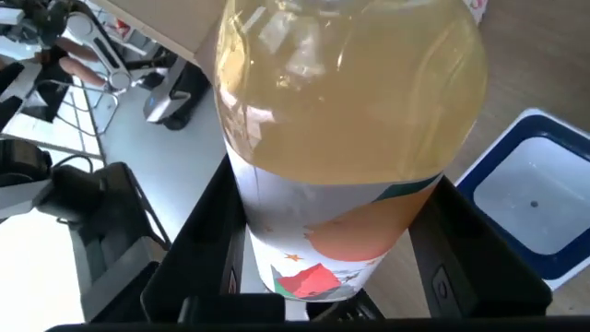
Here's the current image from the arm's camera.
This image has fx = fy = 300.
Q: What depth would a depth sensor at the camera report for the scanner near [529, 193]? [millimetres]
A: It's 194 mm away.
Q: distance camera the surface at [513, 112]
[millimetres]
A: Roughly 268 mm.
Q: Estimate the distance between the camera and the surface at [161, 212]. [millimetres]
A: That's 1854 mm.
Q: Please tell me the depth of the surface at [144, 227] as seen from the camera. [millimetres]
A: Its depth is about 479 mm.
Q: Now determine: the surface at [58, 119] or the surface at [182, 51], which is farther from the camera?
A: The surface at [58, 119], I'd say.
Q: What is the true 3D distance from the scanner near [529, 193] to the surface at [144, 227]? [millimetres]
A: Around 492 mm, point to point.
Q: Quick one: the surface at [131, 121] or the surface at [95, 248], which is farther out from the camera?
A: The more distant is the surface at [131, 121].
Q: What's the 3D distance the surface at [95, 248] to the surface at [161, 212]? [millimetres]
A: That's roughly 1486 mm.
